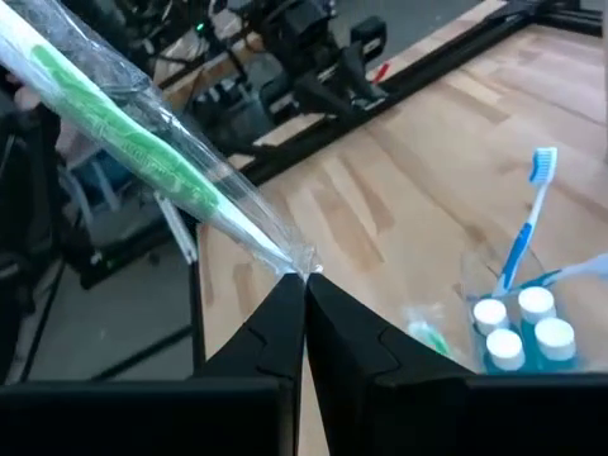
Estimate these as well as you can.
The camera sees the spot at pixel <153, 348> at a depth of 1.861 m.
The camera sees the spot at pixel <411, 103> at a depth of 0.764 m.
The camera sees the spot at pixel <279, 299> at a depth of 0.089 m.
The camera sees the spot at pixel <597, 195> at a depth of 0.467 m.
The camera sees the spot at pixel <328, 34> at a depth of 0.512 m.
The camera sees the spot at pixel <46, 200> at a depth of 0.764 m.
